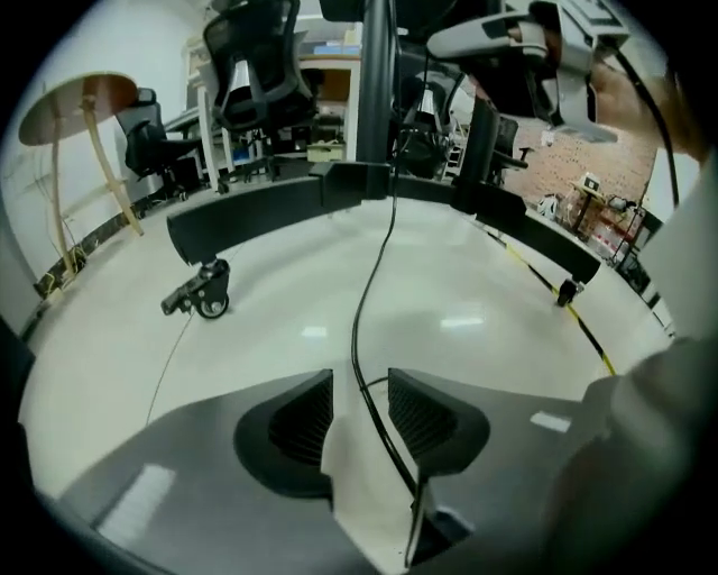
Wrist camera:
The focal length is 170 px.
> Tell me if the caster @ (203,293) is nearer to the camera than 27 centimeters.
Yes
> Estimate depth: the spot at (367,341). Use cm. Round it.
17
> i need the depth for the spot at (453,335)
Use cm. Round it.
18
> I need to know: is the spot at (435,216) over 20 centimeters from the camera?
Yes
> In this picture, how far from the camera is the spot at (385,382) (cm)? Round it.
14
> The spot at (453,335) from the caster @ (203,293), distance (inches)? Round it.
11
